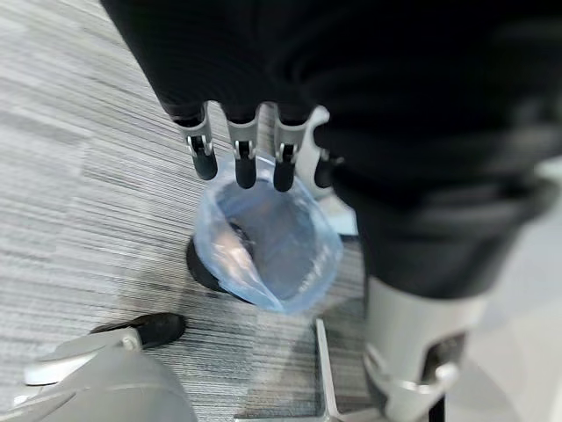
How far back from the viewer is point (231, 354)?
614mm

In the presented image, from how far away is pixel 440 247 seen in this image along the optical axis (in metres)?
0.066

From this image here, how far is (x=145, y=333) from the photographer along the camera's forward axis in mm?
511

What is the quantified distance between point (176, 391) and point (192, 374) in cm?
39.7

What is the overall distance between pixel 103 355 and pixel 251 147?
279mm

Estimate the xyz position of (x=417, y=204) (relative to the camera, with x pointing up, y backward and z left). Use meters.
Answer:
(0.005, -0.060, -0.029)

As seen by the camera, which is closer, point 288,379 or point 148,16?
point 148,16

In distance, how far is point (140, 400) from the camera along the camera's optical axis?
181 millimetres

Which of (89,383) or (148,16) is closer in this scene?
(148,16)

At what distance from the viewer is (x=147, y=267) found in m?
0.572

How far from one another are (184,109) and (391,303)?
4.21 inches

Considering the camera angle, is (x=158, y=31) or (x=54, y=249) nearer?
(x=158, y=31)

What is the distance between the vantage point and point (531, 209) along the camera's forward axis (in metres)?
0.061

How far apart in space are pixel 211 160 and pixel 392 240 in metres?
0.129

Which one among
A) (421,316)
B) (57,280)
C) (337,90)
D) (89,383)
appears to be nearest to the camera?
(337,90)

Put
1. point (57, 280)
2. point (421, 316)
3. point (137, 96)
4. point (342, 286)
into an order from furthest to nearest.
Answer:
1. point (342, 286)
2. point (137, 96)
3. point (57, 280)
4. point (421, 316)

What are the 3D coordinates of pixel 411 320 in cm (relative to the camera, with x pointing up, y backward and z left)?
(-3.0, -8.7, -3.9)

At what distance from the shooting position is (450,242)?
64 millimetres

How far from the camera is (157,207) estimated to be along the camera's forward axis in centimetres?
59.7

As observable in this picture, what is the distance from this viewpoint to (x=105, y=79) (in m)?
0.596

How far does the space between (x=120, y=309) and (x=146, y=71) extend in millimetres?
574

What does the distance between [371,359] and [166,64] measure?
0.130 m

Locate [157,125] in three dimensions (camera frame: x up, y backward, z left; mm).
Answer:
(229, -623, 292)
